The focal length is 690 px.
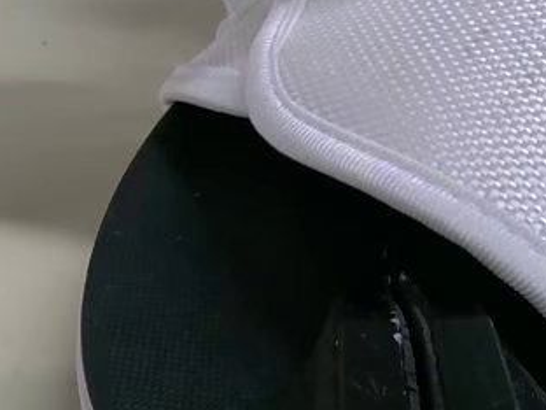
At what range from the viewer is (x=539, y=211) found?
0.280ft

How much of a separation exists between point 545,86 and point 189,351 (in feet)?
0.217

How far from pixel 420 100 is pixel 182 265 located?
0.050 m

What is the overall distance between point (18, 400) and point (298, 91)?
0.222 feet

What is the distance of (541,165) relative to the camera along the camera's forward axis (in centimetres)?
8.9

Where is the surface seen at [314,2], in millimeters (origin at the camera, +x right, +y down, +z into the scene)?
(7, -32, 111)

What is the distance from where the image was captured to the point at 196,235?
123 millimetres

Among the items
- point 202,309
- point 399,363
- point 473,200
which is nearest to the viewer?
point 399,363

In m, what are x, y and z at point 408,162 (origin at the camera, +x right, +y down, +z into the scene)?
(0.019, -0.006, 0.094)

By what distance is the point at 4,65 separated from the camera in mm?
183

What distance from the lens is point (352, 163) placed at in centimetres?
9.6

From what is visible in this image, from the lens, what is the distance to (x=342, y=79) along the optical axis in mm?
103

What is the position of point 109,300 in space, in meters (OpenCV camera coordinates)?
(-0.028, 0.016, 0.120)

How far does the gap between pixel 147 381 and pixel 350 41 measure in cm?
6.1

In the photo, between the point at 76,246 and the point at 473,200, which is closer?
the point at 473,200

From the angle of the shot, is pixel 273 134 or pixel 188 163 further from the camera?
pixel 188 163

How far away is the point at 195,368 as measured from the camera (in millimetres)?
107

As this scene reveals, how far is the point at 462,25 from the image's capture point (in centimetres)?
9.7

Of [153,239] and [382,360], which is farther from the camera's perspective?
[153,239]

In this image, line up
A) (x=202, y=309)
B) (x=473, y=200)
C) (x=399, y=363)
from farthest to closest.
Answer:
1. (x=202, y=309)
2. (x=473, y=200)
3. (x=399, y=363)

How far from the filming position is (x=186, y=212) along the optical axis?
127 millimetres

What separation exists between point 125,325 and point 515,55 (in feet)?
0.243
